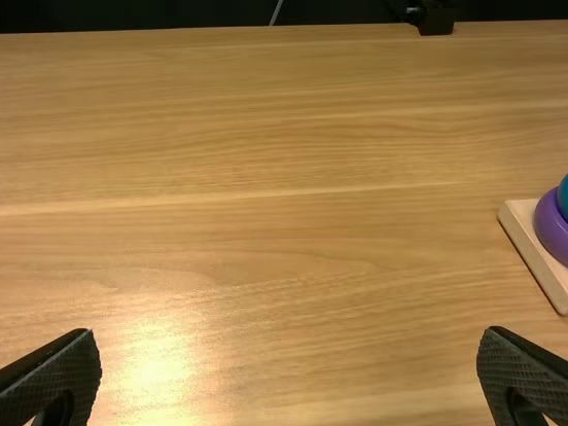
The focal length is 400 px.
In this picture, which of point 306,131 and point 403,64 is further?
point 403,64

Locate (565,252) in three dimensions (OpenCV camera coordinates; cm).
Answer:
(16.6, 2.3, 23.4)

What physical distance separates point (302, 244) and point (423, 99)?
242mm

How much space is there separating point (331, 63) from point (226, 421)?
0.409 meters

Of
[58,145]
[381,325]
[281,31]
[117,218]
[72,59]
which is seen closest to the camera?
[381,325]

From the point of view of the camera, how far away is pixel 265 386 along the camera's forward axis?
0.678 ft

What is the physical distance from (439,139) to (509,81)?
6.41 inches

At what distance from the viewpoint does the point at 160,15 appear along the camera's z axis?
56.7 centimetres

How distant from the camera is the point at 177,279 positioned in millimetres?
254

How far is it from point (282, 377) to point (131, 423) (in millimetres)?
77

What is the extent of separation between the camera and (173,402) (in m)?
0.200

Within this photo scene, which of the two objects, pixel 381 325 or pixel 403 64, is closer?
pixel 381 325

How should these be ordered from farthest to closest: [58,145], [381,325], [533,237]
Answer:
1. [58,145]
2. [533,237]
3. [381,325]

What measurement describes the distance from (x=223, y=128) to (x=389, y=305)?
22.5cm

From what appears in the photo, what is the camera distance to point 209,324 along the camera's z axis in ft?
0.760

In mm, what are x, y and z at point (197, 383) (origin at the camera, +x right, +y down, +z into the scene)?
(-45, 88, 207)

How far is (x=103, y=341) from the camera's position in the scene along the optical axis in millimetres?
223

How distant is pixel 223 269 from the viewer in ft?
0.854

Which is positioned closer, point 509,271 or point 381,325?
point 381,325

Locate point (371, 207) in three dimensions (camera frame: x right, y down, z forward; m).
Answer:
(0.066, -0.004, 0.303)

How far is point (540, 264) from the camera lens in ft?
0.814

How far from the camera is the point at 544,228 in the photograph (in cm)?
24.7

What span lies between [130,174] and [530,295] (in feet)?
0.988
